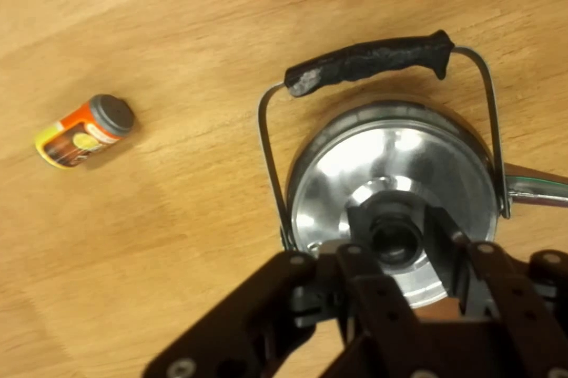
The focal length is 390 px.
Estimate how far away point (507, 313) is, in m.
0.089
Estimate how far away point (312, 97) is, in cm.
24.2
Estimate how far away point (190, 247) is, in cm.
28.3
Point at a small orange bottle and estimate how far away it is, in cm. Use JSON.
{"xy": [86, 132], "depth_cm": 23.1}
